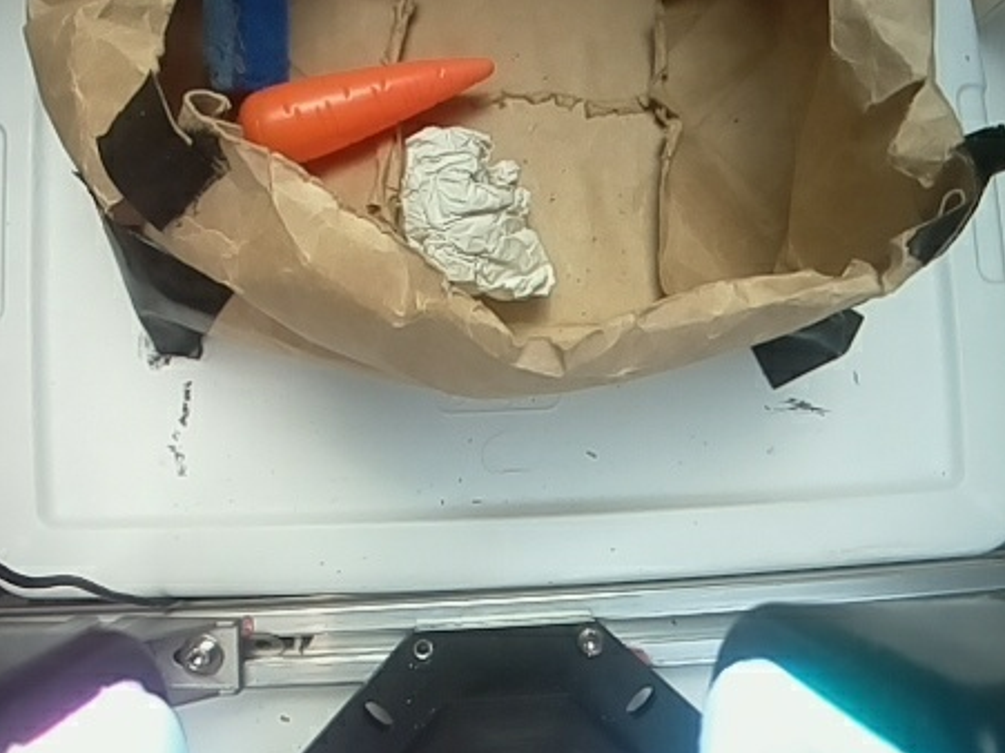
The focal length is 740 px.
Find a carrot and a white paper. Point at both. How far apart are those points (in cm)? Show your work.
Carrot: at (364, 101), depth ≈ 26.1 cm
White paper: at (475, 210), depth ≈ 23.7 cm
Gap in the image plane ≈ 6.0 cm
Depth gap = 26.1 − 23.7 = 2.4 cm
Total distance = √(gap in the image plane² + depth gap²) = √(6.0² + 2.4²) = 6.5 cm
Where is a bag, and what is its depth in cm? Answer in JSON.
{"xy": [631, 330], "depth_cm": 15.2}
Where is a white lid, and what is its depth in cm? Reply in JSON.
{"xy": [498, 471], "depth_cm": 27.6}
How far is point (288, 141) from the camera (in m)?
0.261
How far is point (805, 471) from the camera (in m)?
0.275
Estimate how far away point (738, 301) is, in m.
0.153
